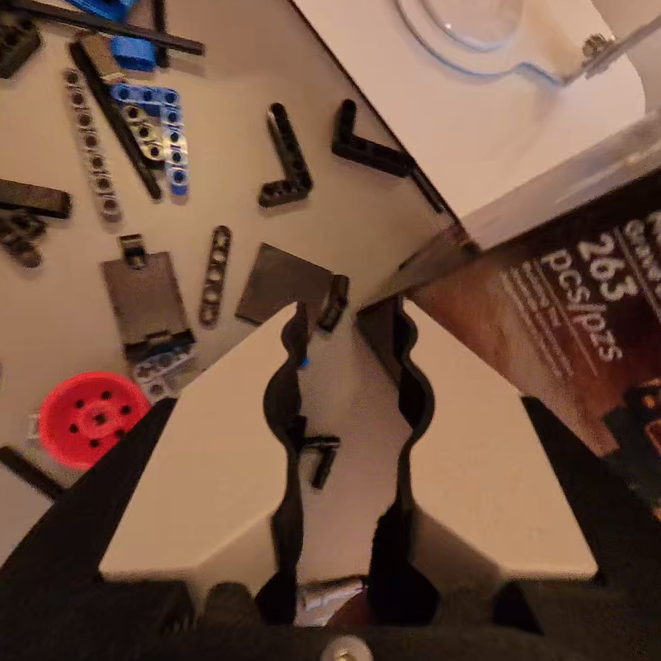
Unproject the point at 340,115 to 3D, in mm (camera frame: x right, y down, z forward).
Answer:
(5, -93, 203)

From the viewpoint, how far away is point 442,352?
4.18 inches

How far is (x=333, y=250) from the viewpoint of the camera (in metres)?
0.201

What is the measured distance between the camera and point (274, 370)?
0.331ft

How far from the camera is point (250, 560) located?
0.067 m

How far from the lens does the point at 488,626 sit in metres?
0.054

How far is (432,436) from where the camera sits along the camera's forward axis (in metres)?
0.082

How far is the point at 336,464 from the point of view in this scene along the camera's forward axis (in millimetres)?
186

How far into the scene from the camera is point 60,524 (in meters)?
0.069

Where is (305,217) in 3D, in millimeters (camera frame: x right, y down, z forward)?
(-10, -48, 200)

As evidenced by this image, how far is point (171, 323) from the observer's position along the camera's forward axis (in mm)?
173

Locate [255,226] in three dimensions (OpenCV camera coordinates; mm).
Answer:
(-30, -42, 193)
